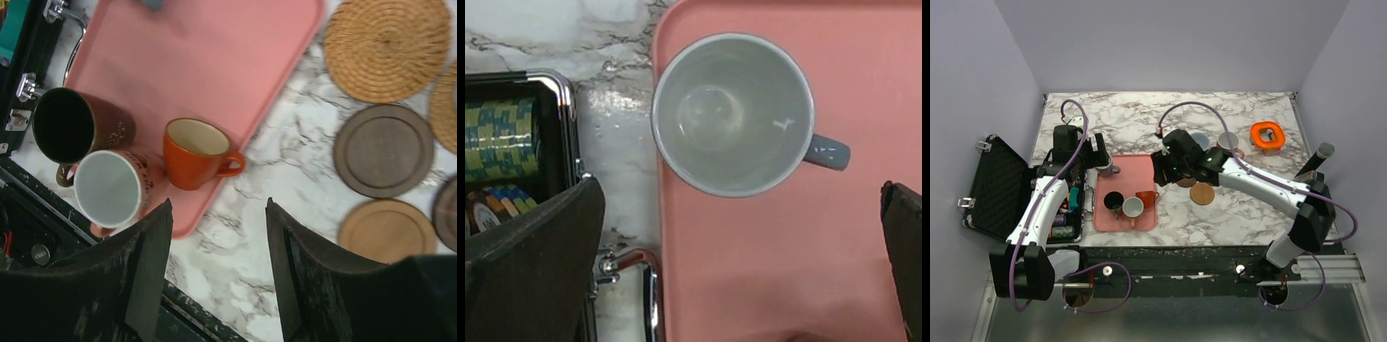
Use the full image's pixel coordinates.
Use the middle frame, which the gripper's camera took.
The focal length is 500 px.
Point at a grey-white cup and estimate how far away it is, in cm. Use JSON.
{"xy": [731, 113], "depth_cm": 28.9}
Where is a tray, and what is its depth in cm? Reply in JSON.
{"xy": [912, 75], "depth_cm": 31.9}
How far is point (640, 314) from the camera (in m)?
0.28
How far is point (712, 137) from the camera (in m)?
0.29
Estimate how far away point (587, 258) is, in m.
0.14
